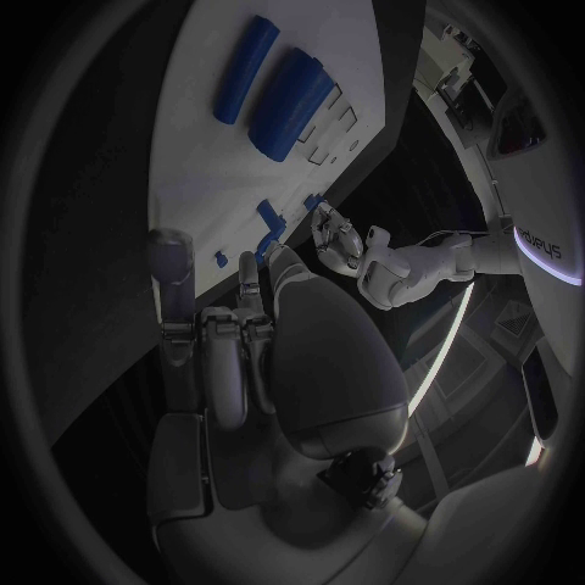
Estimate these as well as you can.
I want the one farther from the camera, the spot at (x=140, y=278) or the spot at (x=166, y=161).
the spot at (x=140, y=278)
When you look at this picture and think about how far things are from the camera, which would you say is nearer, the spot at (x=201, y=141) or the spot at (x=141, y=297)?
the spot at (x=201, y=141)
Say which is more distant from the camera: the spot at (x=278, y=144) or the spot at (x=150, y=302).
the spot at (x=150, y=302)
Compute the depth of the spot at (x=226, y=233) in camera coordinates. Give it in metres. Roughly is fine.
0.17 m
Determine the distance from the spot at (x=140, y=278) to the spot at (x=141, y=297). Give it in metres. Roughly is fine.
0.04 m
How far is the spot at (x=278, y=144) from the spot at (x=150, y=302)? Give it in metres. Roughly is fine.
0.22 m
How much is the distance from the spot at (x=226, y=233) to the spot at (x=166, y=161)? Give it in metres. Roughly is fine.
0.10 m
